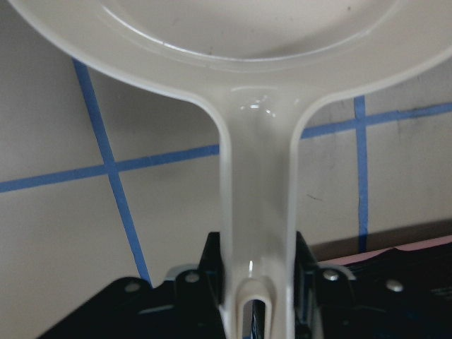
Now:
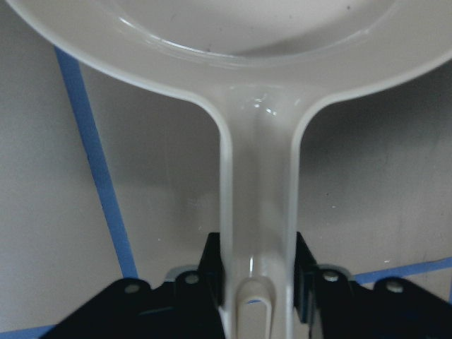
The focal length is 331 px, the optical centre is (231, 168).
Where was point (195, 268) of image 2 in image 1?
on the gripper
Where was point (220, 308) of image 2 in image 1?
moved
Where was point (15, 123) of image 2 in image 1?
out of view
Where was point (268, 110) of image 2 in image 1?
moved
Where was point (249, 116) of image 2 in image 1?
moved
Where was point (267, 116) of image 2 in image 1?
moved
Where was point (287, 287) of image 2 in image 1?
moved
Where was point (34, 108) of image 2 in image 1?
out of view
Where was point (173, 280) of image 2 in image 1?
on the gripper
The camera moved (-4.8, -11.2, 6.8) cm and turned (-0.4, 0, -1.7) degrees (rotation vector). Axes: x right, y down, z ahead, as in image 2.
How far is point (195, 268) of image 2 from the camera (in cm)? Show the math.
Match in image 1: it moves with the camera, so can't triangulate
Depth ≈ 11.9 cm
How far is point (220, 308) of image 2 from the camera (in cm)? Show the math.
Match in image 1: it moved, so can't triangulate
Depth ≈ 13.6 cm
